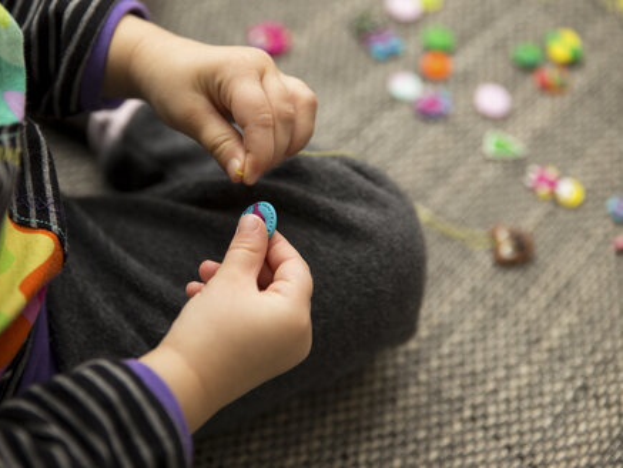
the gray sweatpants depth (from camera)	25.4 inches
